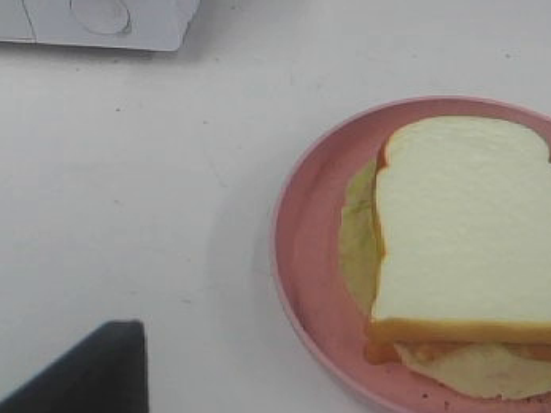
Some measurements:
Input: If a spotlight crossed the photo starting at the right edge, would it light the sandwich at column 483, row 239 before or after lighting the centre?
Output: before
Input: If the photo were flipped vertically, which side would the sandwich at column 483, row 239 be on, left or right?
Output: right
